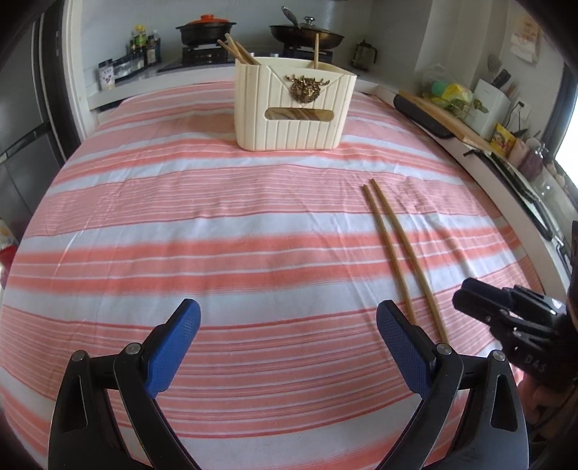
the point at (x=202, y=296) depth value (centimetres)	16.1
dist the point at (x=199, y=300) to the point at (x=325, y=301) (centimetres)	9.9
the point at (x=215, y=236) distance from the point at (x=202, y=296) (centimetres)	5.9
nearer of the point at (x=294, y=161) and the point at (x=215, y=236)	point at (x=215, y=236)
